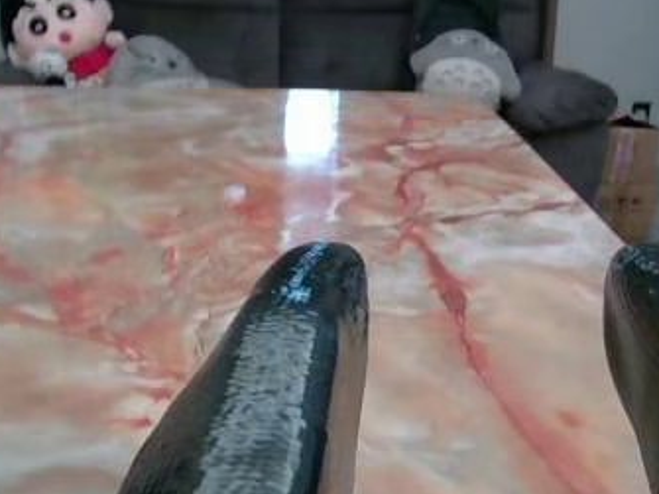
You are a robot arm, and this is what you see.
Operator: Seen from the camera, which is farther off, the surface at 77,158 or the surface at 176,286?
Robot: The surface at 77,158
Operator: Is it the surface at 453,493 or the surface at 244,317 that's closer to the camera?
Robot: The surface at 244,317
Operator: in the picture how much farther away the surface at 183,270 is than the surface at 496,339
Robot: 7.8 centimetres
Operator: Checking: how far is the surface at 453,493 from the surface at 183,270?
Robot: 24.5 centimetres
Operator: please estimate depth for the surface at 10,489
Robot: 29.7 centimetres
